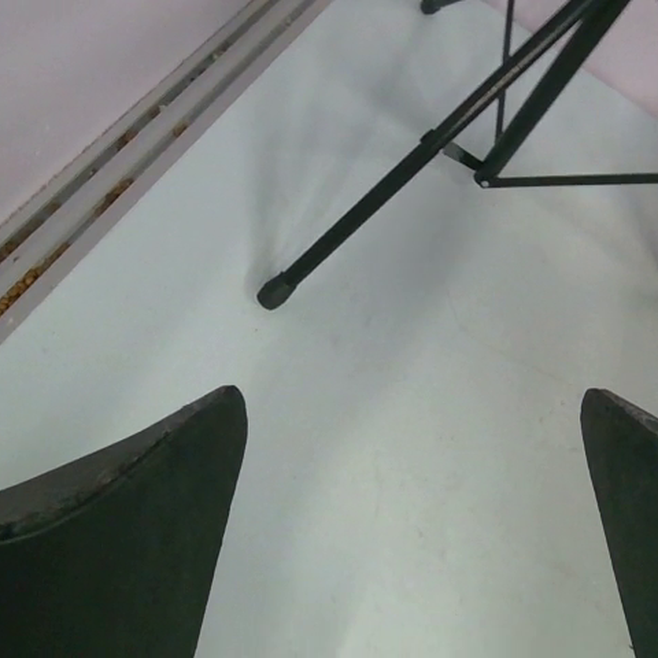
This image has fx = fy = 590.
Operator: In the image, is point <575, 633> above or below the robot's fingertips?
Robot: Below.
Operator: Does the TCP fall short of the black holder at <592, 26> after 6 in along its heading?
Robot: Yes.
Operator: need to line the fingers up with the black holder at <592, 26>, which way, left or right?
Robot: Right.
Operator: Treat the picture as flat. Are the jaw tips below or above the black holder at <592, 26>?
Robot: Below.
